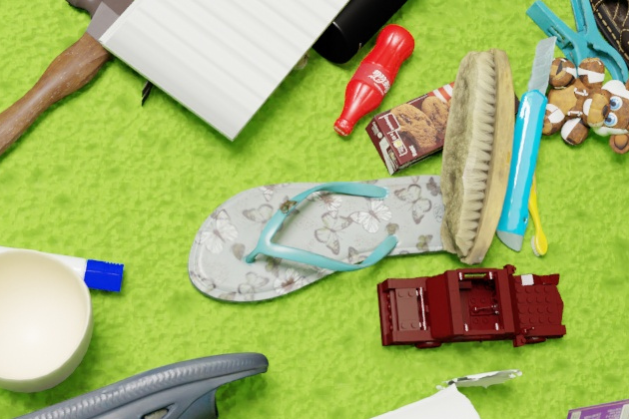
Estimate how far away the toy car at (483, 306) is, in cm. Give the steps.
Edges: (379, 318), (563, 302)
Physical span across the view ~ 16.1 cm
Span in pixels = sqrt((563 - 379)**2 + (318 - 302)**2) = 185 px
Focal length ~ 920 px
Depth = focal length * physical span / span in pixels = 920 * 16.1 / 185 = 80.1 cm
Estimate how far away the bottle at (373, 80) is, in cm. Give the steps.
Edges: (404, 28), (338, 134)
Physical span across the view ~ 11.6 cm
Span in pixels = sqrt((404 - 338)**2 + (134 - 28)**2) = 125 px
Depth = focal length * physical span / span in pixels = 920 * 11.6 / 125 = 85.4 cm
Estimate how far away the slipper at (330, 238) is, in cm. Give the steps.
Edges: (189, 251), (443, 215)
Physical span across the view ~ 22.3 cm
Span in pixels = sqrt((443 - 189)**2 + (251 - 215)**2) = 257 px
Depth = focal length * physical span / span in pixels = 920 * 22.3 / 257 = 79.8 cm
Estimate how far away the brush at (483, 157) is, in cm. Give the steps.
Edges: (487, 50), (466, 264)
Physical span across the view ~ 19.0 cm
Span in pixels = sqrt((487 - 466)**2 + (264 - 50)**2) = 215 px
Depth = focal length * physical span / span in pixels = 920 * 19.0 / 215 = 81.3 cm
